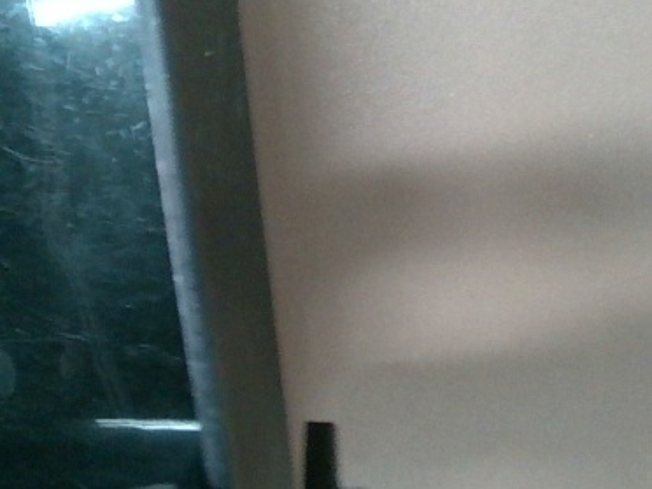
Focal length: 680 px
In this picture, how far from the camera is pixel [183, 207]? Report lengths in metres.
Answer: Approx. 0.114 m.
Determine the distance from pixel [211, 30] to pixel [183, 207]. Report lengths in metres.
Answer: Approx. 0.055 m.
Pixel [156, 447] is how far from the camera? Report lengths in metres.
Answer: Approx. 0.233 m.
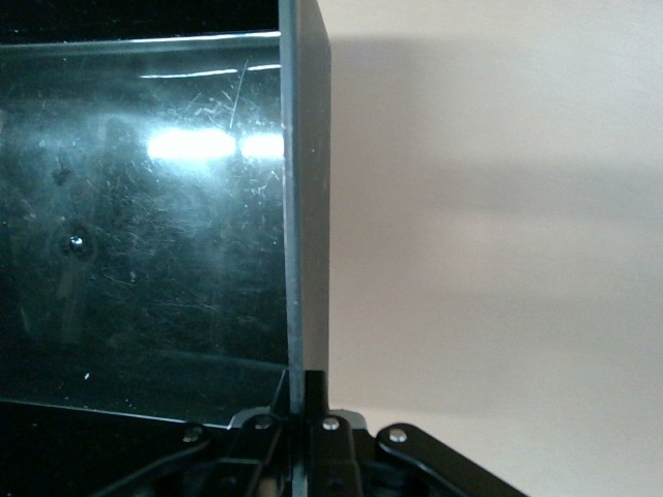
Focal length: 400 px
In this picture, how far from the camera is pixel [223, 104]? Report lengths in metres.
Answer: Approx. 0.208 m.
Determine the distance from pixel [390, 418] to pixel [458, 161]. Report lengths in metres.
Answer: Approx. 0.211 m.
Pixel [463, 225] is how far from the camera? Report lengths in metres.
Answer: Approx. 0.263 m.
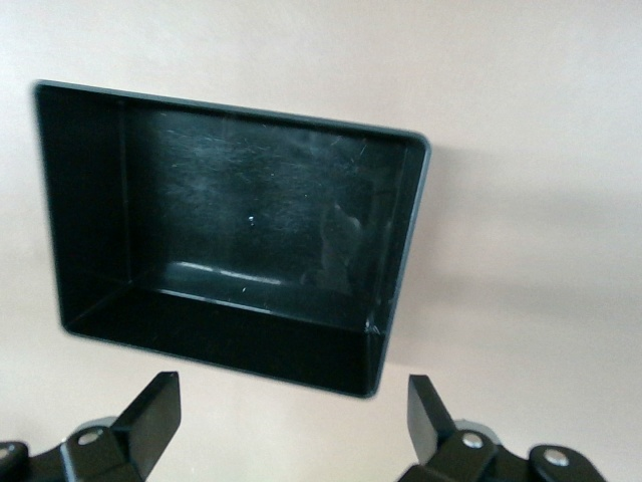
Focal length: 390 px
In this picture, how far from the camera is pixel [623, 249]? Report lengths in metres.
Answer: Approx. 0.380 m.
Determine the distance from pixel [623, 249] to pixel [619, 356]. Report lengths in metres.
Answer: Approx. 0.124 m.
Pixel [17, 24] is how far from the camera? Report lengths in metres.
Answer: Approx. 0.403 m.
